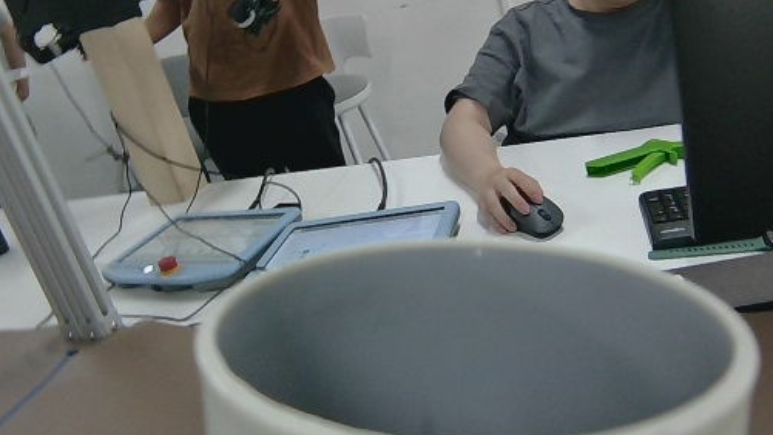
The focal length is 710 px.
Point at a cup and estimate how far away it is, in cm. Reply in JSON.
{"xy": [452, 381], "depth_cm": 15.3}
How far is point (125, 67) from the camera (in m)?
1.446
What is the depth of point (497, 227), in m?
1.037
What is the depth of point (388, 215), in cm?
111.7
